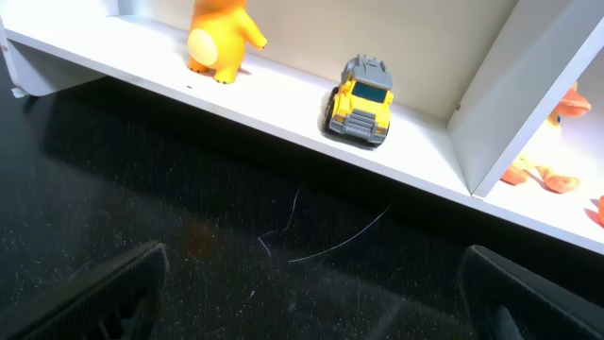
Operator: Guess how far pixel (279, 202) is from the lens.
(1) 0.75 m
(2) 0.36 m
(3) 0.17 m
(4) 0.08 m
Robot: (2)
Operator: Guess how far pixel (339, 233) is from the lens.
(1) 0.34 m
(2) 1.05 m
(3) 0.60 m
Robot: (1)
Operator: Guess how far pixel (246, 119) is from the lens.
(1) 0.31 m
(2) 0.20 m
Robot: (1)
